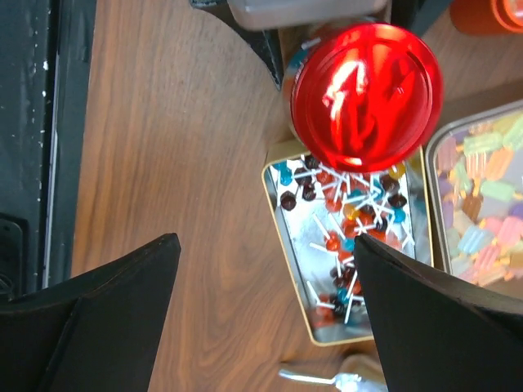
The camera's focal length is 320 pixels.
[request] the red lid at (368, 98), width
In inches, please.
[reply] Around 2.5in.
